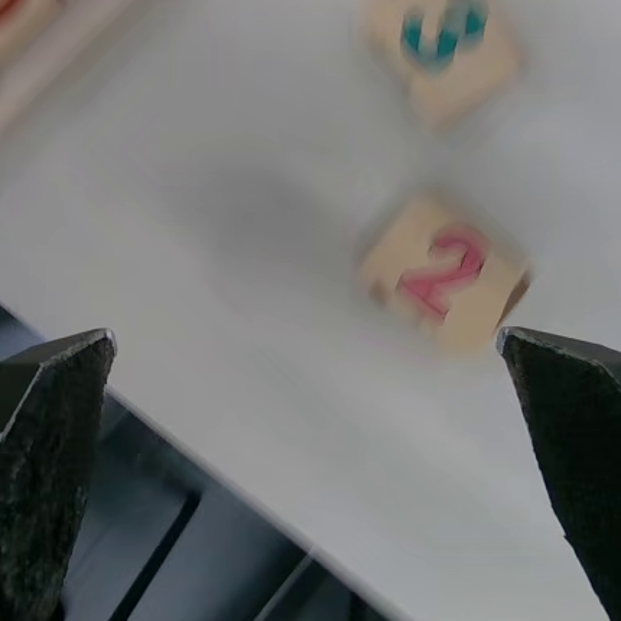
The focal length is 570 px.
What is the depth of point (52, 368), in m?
0.076
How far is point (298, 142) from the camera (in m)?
0.144
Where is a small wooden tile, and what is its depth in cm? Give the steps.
Pixel: (433, 270)
Edge pixels: (384, 232), (501, 319)
Span in pixels = √((501 - 384)² + (319 - 232)²) = 146 px
Real span ≈ 3.6 cm
Distance = focal length · real span / span in pixels = 570 · 3.6 / 146 = 14.1 cm
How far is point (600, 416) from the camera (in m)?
0.074
